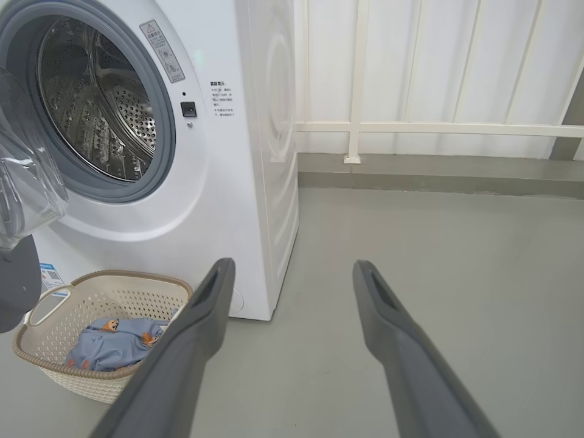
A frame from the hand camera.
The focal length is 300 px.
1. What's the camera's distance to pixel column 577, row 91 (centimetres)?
I'd estimate 106.3 cm.
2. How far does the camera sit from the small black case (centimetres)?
I can't spot any small black case.
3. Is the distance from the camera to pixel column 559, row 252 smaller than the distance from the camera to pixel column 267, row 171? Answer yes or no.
No
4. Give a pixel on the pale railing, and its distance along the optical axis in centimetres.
column 443, row 129, 116.2 cm
